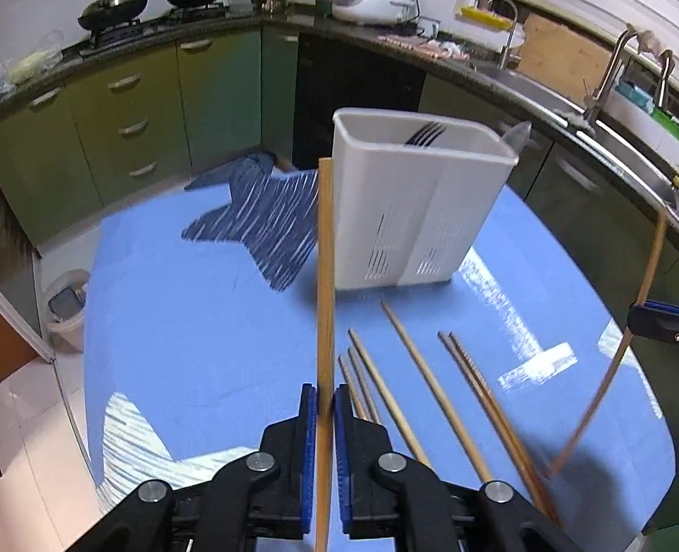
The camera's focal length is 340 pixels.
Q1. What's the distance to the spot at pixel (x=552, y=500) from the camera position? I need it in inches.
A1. 8.4 inches or so.

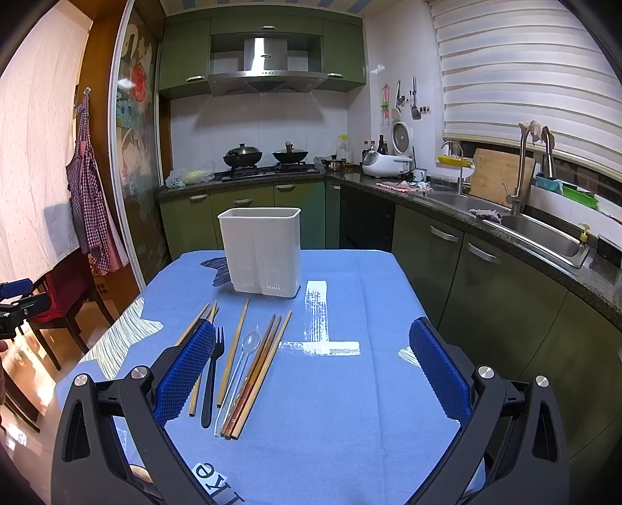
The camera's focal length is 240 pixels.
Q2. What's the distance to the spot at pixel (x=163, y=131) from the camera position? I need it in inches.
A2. 61.7 inches or so.

